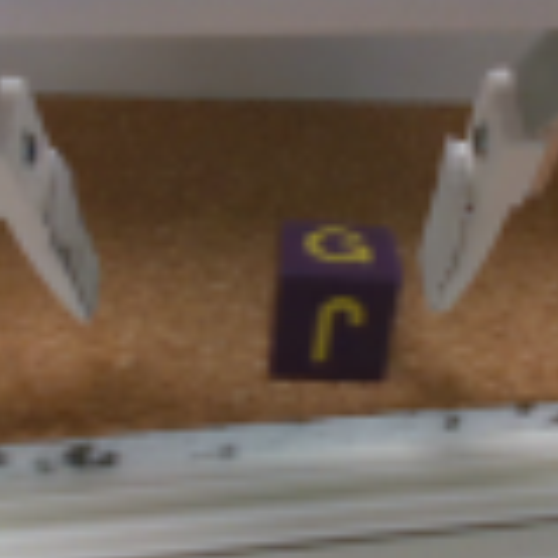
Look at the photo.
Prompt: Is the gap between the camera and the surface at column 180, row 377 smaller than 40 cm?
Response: yes

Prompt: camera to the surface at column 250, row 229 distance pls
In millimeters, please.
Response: 298 mm

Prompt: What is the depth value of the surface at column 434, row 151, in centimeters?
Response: 40 cm

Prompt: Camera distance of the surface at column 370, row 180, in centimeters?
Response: 36 cm

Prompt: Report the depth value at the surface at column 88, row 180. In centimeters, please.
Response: 33 cm

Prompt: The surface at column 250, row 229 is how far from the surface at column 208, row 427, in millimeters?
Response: 119 mm

